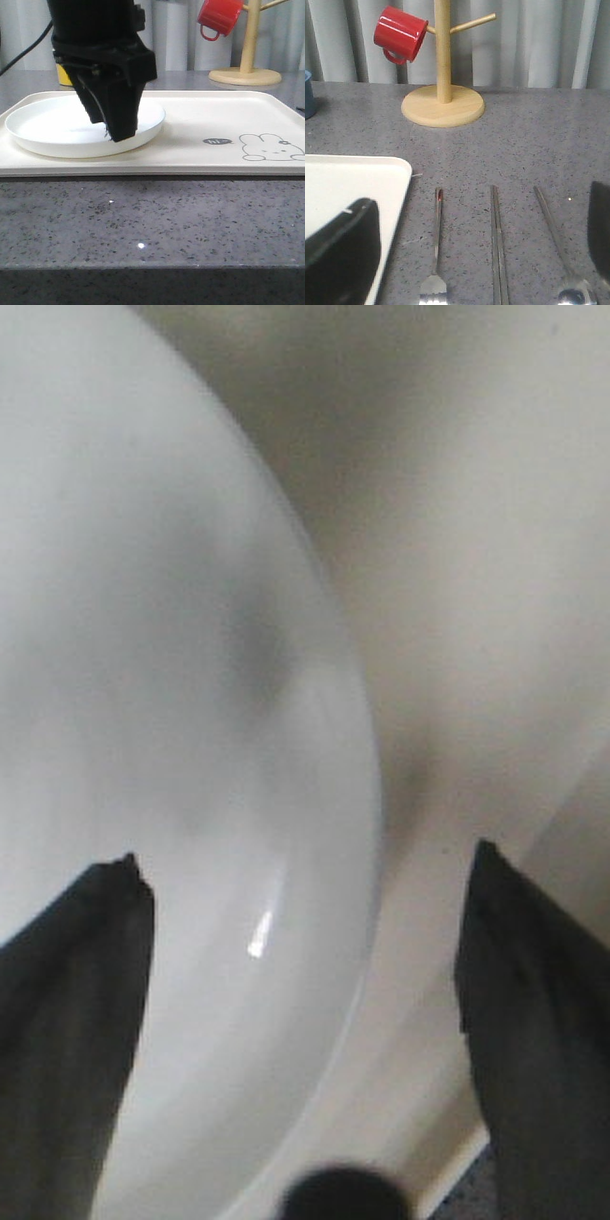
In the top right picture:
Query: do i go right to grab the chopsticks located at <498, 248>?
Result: yes
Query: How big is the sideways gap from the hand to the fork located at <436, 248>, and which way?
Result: left: 1.9 in
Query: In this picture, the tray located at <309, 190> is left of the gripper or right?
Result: left
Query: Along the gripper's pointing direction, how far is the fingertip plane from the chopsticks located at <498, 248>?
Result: 8.1 in
